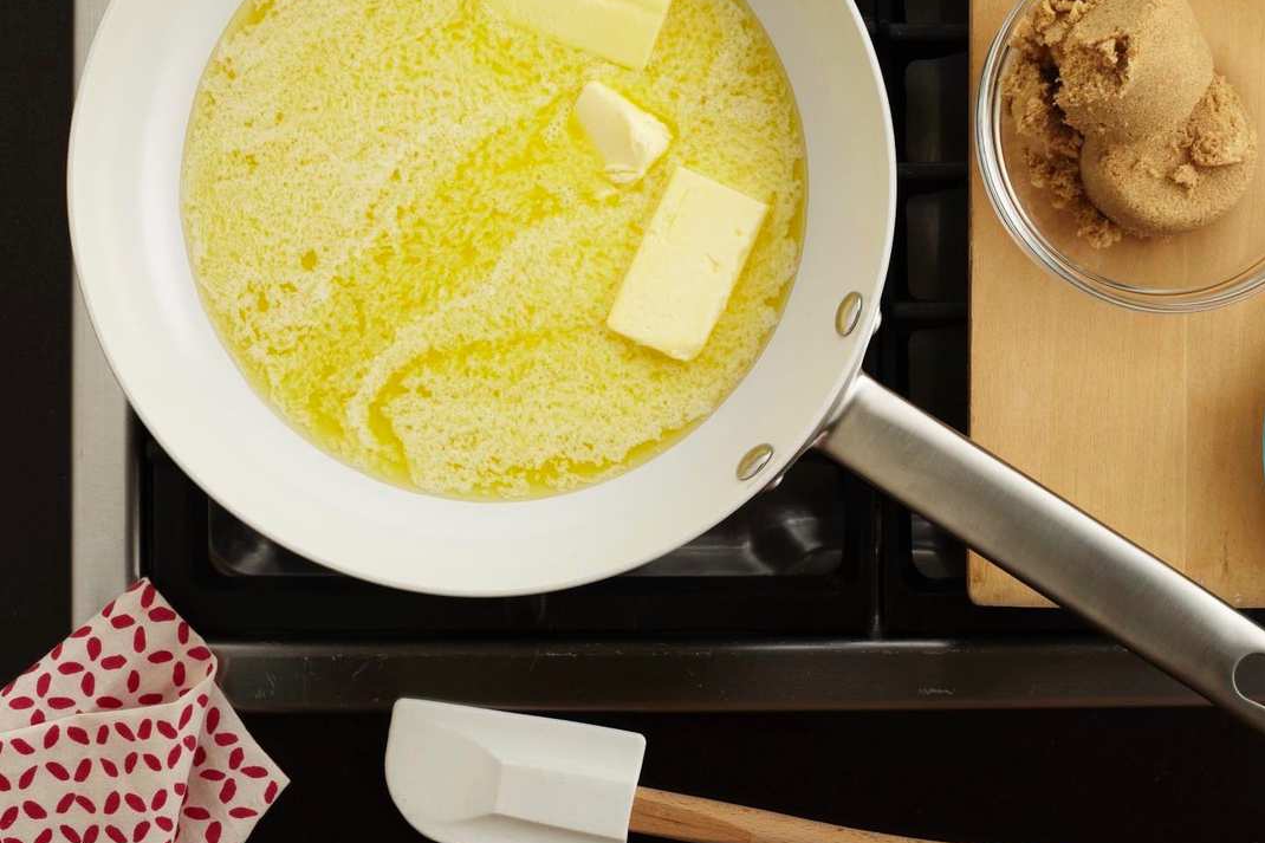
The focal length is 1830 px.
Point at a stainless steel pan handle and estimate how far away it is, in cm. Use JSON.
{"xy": [1071, 558], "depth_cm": 53.0}
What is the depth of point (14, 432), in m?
0.67
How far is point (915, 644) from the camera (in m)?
0.61
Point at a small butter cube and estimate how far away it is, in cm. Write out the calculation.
Pixel: (686, 265)
Endpoints: (647, 345), (724, 186)
Apparent size = sqrt((724 - 647)^2 + (345 - 186)^2) = 177 px
True size: about 5.6 cm
Depth = focal length * true size / apparent size = 1830 * 5.6 / 177 = 57.9 cm
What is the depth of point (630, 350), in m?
0.59
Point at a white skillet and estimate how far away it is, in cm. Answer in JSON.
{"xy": [766, 397], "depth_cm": 58.2}
